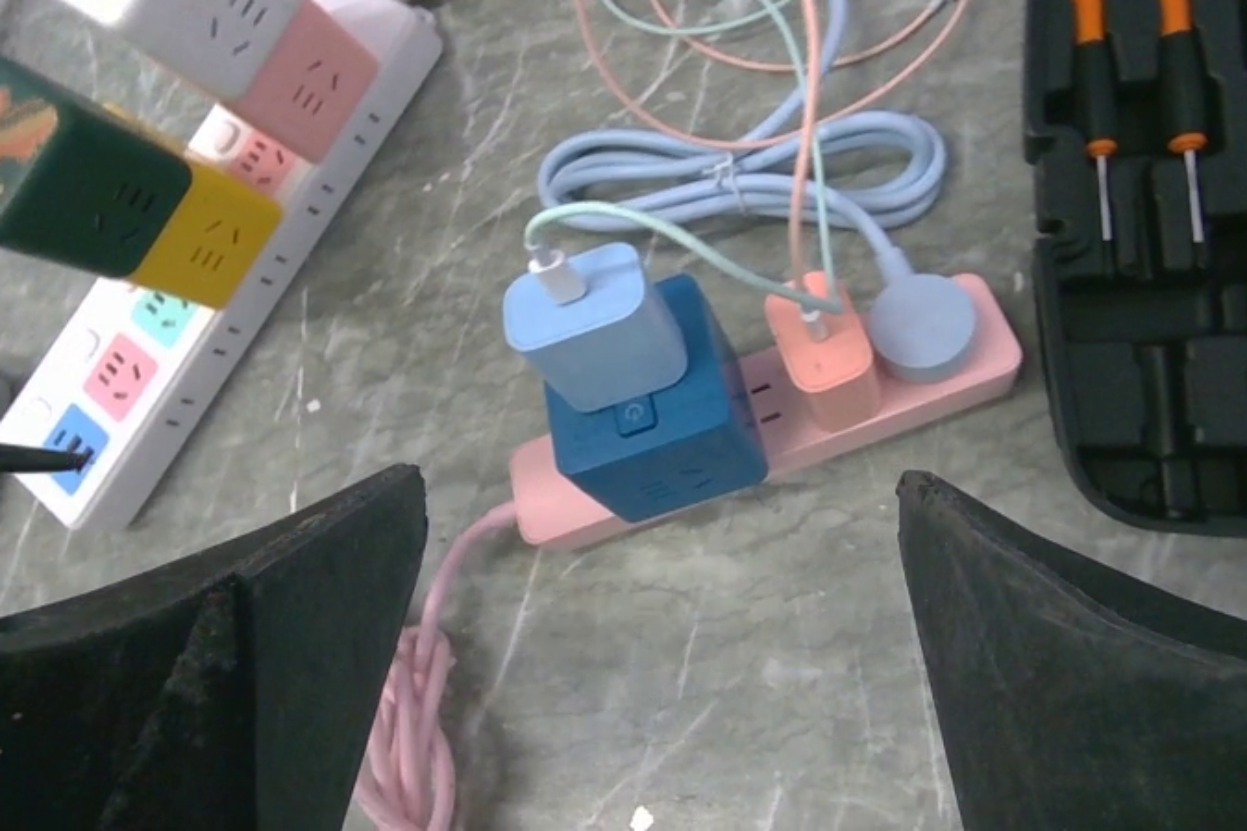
Which of the light blue charger and the grey round plug at <922, 322> is the camera farther from?
grey round plug
need width of the light blue charger
Use centimetres. A rough figure will do. Digits only.
4
I want to know how far the dark blue cube adapter is from the camera. Use centimetres. A rough figure will do. Digits only.
25
Between the pink power strip at <992, 354> and the white strip at <167, 378>, which is nearer the lens?
pink power strip
Please report the distance between the lens and the orange plug at <824, 359>. Use centimetres. A rough figure will do. Digits only.
26
